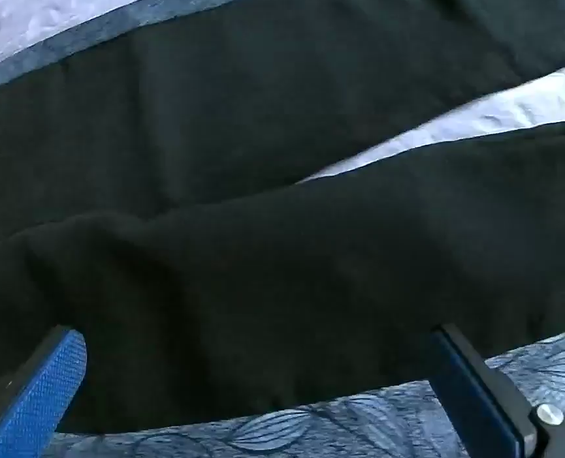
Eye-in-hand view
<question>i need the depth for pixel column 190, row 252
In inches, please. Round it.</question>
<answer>About 7 in.</answer>
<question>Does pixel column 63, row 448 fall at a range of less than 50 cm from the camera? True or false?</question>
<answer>True</answer>
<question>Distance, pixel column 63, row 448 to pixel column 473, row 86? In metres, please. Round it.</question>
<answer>0.34 m or so.</answer>
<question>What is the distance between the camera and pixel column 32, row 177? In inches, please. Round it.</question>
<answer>I'd say 10 in.</answer>
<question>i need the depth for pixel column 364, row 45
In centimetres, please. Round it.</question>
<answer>Maybe 24 cm.</answer>
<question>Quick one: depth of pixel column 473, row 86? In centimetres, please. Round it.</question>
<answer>About 21 cm.</answer>
